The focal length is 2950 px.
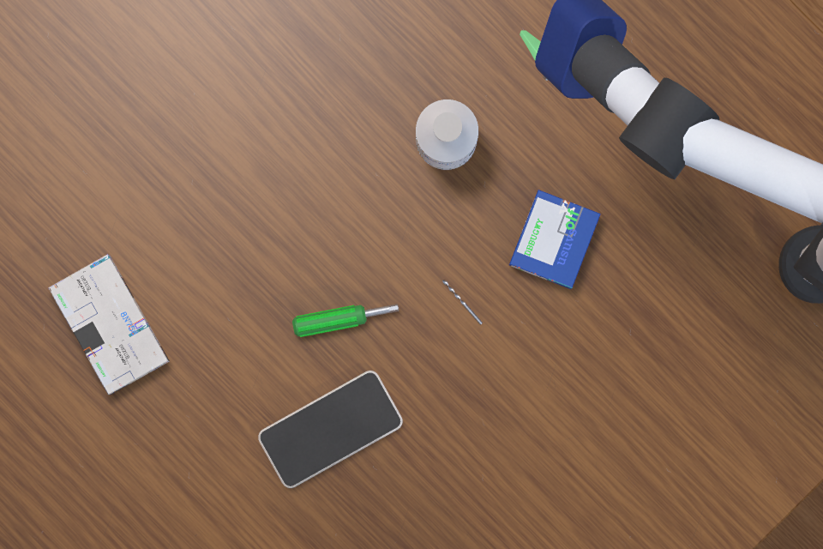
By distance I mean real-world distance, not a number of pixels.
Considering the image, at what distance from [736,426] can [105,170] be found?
73.1cm

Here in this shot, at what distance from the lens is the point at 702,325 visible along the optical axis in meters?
3.162

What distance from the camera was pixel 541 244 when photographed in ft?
10.302

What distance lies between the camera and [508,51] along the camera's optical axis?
3.175m

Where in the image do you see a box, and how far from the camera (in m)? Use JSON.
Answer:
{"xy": [555, 239], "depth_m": 3.140}

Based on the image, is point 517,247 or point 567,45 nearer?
point 567,45

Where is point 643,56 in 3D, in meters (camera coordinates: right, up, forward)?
(0.249, 0.235, 3.175)

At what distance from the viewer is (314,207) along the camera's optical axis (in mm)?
3169

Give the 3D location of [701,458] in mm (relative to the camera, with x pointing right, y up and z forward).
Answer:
(310, -197, 3156)

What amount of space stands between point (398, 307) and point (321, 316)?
8.3 centimetres

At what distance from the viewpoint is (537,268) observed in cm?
313.9

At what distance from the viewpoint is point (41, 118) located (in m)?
3.173

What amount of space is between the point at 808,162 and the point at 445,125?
52.3cm

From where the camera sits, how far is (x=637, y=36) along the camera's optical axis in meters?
3.175

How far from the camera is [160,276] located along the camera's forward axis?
124.64 inches

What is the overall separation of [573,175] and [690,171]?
0.414 feet

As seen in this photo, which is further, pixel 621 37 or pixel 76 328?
pixel 76 328
